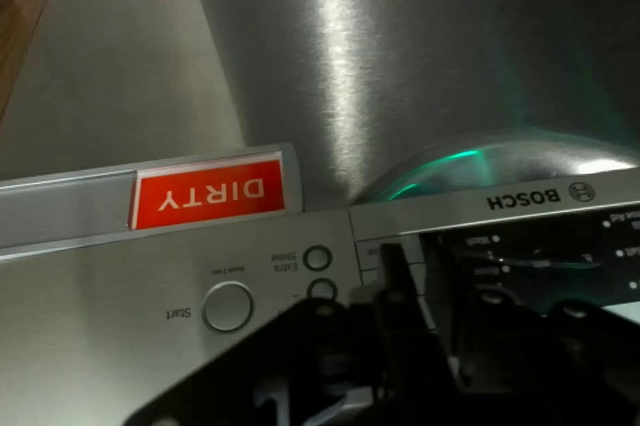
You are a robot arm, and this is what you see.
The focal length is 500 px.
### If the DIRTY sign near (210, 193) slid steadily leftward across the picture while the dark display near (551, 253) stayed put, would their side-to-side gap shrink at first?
No

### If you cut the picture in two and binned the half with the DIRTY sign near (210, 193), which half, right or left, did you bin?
Left

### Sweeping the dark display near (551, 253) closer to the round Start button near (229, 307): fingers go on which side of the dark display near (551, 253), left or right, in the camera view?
Right

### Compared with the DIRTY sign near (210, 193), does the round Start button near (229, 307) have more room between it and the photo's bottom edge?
No

